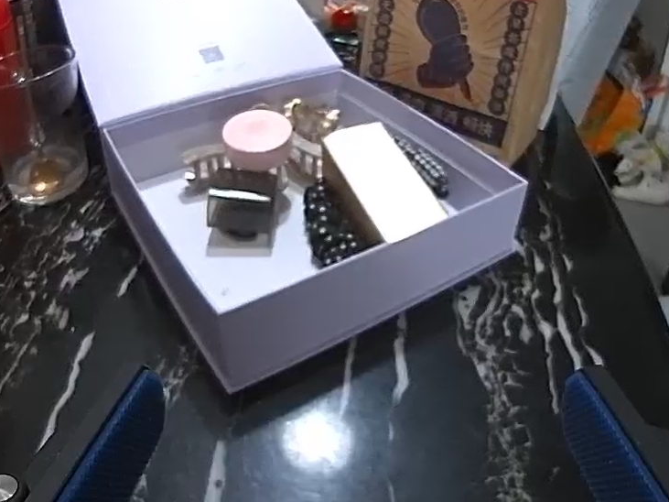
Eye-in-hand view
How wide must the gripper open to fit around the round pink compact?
5 cm
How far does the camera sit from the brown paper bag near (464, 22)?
44 cm
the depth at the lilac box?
47 cm
